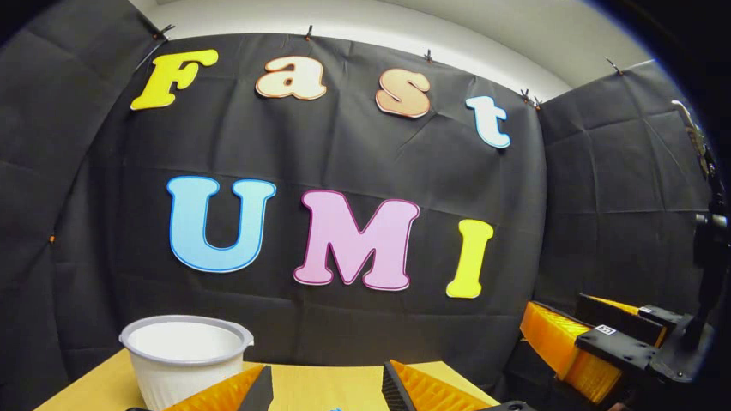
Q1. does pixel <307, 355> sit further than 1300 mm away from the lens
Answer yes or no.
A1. No

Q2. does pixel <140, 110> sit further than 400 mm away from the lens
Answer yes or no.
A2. Yes

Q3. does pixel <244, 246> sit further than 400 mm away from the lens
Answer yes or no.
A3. Yes

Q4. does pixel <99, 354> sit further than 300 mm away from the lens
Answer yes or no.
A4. Yes

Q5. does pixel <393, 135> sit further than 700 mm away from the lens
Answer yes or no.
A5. Yes

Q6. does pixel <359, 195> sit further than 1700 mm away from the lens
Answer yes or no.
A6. No

